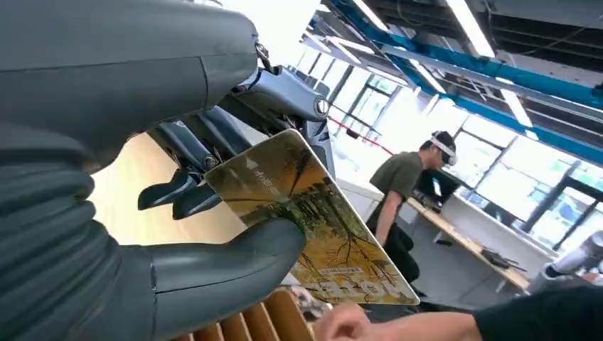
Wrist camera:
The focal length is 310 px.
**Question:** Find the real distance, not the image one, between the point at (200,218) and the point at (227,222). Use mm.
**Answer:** 70 millimeters

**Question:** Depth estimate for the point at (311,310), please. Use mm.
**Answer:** 573 millimeters

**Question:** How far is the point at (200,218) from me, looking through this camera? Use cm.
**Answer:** 68.0 centimeters

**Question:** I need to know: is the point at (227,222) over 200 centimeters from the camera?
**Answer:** No

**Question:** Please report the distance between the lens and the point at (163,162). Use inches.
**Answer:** 33.4 inches

